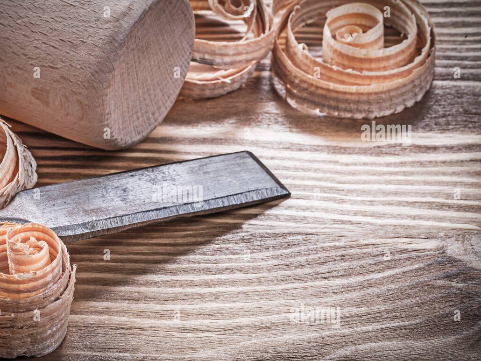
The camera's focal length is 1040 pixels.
- the curled wood shaving @ x=15, y=289 range from camera: 33.2 cm.
- pixel x=227, y=280 range from camera: 37.5 cm.
- the chisel steel blade @ x=132, y=197 range from camera: 38.4 cm.
- pixel x=396, y=231 range from camera: 39.4 cm.
- pixel x=465, y=348 range from camera: 35.6 cm.
- pixel x=348, y=311 range from camera: 36.6 cm.
- the chisel steel blade @ x=132, y=197 to pixel x=396, y=231 straight line: 10.1 cm.
- Euclidean distance the curled wood shaving @ x=15, y=289 to pixel x=227, y=280: 8.2 cm.
